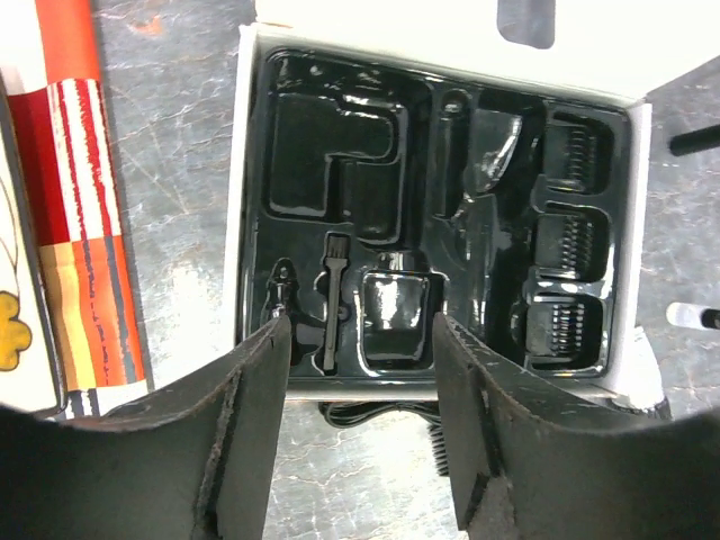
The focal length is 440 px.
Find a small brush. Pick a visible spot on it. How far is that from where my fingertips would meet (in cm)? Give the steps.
Where the fingertips would meet: at (361, 326), depth ≈ 14.9 cm
Small brush: at (335, 242), depth ≈ 26.3 cm
Ahead = object depth - fingertip depth = 26.3 - 14.9 = 11.4 cm
Right of the fingertips ≈ -1.7 cm
Down from the fingertips ≈ -3.6 cm
Total distance = sqrt(ahead^2 + right^2 + down^2) = sqrt(11.4^2 + (-1.7)^2 + (-3.6)^2) = 12.1 cm
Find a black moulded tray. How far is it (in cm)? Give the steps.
Position in the image: (474, 197)
Edge pixels: (422, 395), (444, 77)
Span in the image = sqrt((444 - 422)^2 + (395 - 77)^2) = 319 px
Actual span ≈ 20.1 cm
Distance from the camera = focal length * actual span / span in the image = 440 * 20.1 / 319 = 27.7 cm
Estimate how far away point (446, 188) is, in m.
0.278
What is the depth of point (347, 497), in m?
0.326
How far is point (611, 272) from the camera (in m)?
0.308
